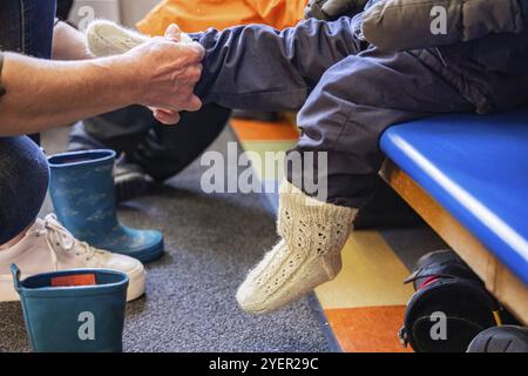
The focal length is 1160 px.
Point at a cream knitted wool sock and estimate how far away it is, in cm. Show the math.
Position in the image: (297, 252)
Opposite edges: (255, 313), (331, 205)
Size in pixels = √((331 − 255)² + (313 − 205)²) = 132 px
Actual size ≈ 18.0 cm
Depth = focal length × actual size ÷ size in pixels = 1160 × 18.0 ÷ 132 = 158.2 cm
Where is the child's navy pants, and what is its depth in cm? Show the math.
Position in the image: (325, 93)
Opposite edges: (191, 34), (471, 109)
Size in pixels = √((471 − 191)² + (109 − 34)²) = 290 px
Actual size ≈ 38.4 cm
Depth = focal length × actual size ÷ size in pixels = 1160 × 38.4 ÷ 290 = 153.6 cm
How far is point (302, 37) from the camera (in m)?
1.646
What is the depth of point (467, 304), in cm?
155.7
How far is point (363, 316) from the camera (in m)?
1.866
